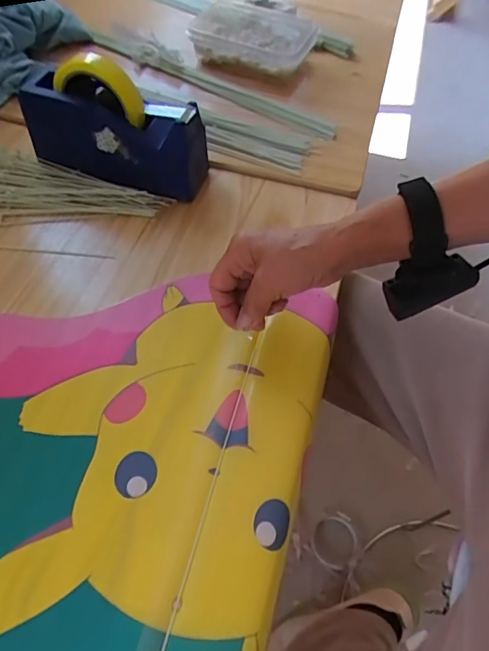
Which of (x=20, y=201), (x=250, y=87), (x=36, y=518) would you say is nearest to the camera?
(x=36, y=518)

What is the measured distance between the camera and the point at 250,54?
68.1 centimetres

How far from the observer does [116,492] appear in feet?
1.256

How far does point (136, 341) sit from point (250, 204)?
22.9 centimetres

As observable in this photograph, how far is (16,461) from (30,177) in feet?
1.112

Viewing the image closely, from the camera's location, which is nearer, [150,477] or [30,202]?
[150,477]

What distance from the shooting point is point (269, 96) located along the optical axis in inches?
26.78

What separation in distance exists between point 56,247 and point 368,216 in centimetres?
33.9

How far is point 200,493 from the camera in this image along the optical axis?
1.260 ft

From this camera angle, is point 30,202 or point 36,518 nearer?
point 36,518

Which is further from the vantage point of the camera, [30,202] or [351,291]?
[30,202]

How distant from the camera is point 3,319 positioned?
46.6 cm

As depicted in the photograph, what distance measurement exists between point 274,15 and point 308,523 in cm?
86.3

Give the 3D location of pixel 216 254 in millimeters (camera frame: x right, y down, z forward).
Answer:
(-31, -80, 538)

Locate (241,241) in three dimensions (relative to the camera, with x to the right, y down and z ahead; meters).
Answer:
(-0.002, -0.068, 0.383)

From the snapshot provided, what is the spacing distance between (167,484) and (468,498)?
0.858 ft

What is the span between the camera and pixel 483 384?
1.493 feet

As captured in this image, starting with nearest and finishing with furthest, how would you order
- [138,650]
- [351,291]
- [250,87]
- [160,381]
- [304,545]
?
[138,650] → [160,381] → [351,291] → [250,87] → [304,545]

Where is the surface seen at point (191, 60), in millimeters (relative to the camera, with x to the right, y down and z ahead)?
(-79, -397, 712)

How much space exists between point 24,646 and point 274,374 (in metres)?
0.277

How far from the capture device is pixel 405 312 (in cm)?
39.5

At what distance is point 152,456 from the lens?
40.1 centimetres

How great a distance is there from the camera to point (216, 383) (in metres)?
0.442
